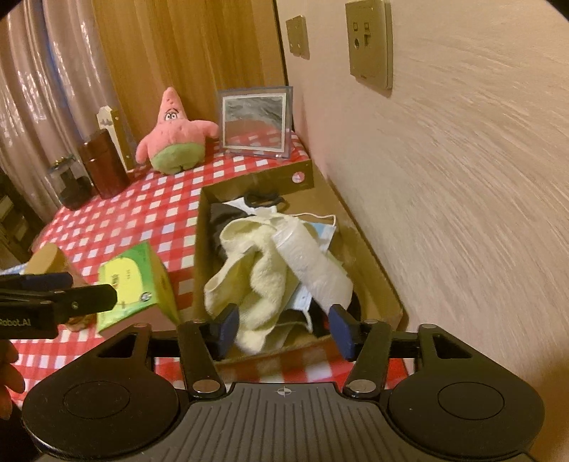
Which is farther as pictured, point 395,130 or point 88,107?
point 88,107

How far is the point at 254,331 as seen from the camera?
28.5 centimetres

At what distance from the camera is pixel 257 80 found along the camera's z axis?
0.65 m

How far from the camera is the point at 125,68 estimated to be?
52.8cm

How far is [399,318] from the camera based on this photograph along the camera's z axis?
240mm

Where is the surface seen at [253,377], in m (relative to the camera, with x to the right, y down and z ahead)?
(-0.035, 0.149, 0.272)

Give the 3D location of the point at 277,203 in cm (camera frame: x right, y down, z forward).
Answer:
(-1.2, -7.4, 45.9)

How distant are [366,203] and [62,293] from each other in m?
0.32

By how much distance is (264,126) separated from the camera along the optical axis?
58.3 centimetres

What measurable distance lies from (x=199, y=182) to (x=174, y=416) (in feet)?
2.02

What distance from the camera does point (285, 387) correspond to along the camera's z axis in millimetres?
57

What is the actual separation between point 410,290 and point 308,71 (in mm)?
429

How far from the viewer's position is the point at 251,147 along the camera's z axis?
2.063 ft

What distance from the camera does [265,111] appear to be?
22.12 inches

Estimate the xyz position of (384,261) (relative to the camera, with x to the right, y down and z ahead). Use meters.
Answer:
(0.115, 0.017, 0.290)

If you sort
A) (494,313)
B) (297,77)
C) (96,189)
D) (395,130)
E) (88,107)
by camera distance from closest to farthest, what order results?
(494,313) → (395,130) → (297,77) → (96,189) → (88,107)

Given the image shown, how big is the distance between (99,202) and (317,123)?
64.9 cm

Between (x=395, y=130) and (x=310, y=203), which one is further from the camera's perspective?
(x=310, y=203)

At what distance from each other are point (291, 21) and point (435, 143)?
0.47 metres

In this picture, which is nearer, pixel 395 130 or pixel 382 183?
pixel 395 130

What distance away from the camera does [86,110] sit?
46.61 inches

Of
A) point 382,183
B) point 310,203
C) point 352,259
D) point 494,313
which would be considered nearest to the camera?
point 494,313

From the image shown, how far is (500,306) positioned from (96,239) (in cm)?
71.0
